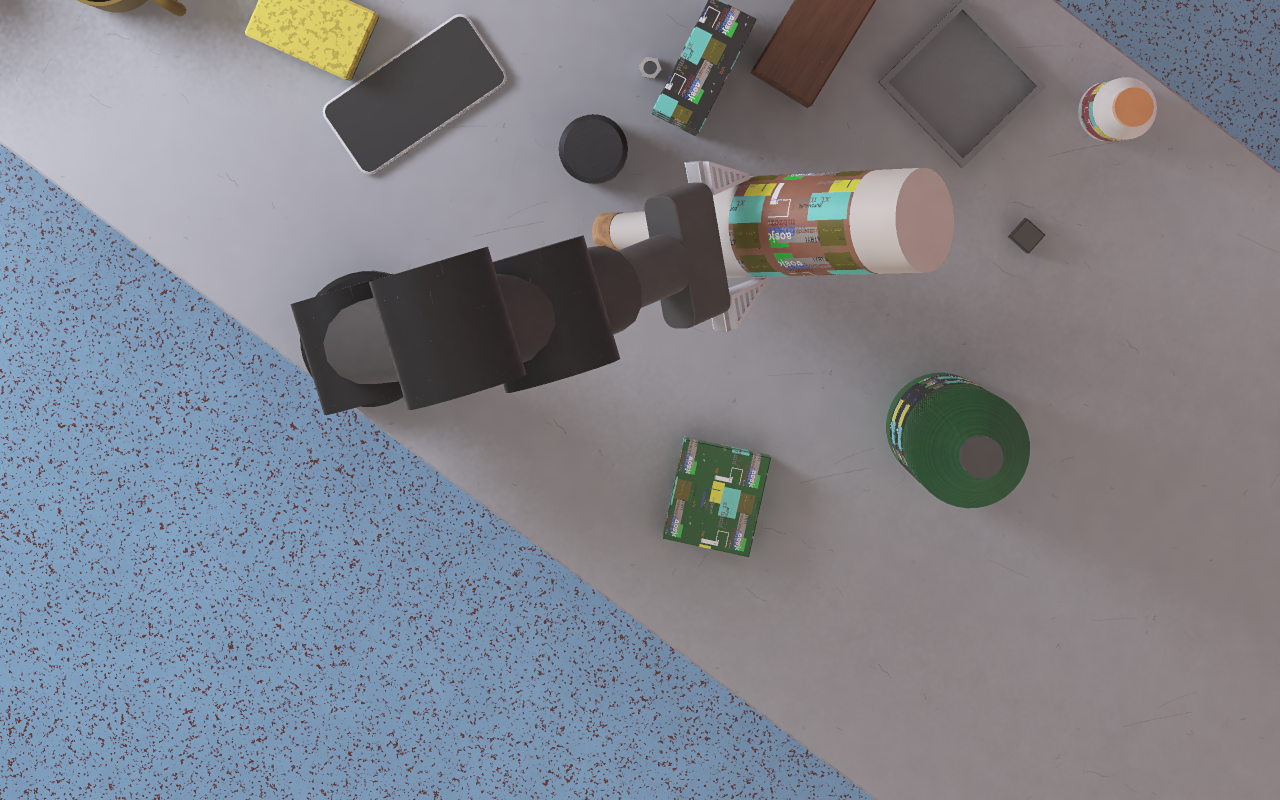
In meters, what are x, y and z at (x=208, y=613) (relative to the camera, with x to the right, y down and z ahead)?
(-0.440, 0.218, 3.277)

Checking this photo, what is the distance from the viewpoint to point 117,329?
3259 millimetres

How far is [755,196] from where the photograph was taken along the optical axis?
2.38 metres

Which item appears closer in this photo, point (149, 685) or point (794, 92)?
point (794, 92)

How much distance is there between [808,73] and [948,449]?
0.36 m

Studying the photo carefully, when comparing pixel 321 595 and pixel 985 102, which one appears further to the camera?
pixel 321 595

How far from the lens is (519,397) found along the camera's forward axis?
2602 mm

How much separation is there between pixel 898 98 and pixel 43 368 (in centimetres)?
108.5

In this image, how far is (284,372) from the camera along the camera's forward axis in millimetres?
3262

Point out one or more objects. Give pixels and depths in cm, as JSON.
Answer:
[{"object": "block", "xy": [1026, 235], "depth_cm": 257.5}, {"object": "sponge", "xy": [316, 31], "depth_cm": 254.6}]

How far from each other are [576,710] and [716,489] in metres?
0.76

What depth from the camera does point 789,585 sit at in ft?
8.57

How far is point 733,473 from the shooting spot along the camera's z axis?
257.7 centimetres

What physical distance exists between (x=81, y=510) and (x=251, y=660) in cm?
23.1

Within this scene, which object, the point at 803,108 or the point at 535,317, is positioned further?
the point at 803,108

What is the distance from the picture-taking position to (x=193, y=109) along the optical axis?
2.59 meters

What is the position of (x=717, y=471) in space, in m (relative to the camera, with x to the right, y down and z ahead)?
(0.062, 0.057, 2.577)

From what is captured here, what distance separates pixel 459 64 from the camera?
101.44 inches
